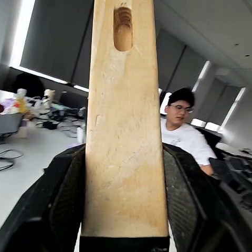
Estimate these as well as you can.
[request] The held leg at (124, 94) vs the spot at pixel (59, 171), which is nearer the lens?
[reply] The spot at pixel (59, 171) sits closer.
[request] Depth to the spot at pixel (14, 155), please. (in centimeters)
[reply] Maybe 62.3 cm.
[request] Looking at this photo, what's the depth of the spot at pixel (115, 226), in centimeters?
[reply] The camera is 7.0 cm from the spot at pixel (115, 226).
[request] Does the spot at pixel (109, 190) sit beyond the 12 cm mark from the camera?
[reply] no
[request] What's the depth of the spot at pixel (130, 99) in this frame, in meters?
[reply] 0.089 m, roughly.
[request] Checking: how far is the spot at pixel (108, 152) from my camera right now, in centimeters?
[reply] Somewhere near 8.0 cm.
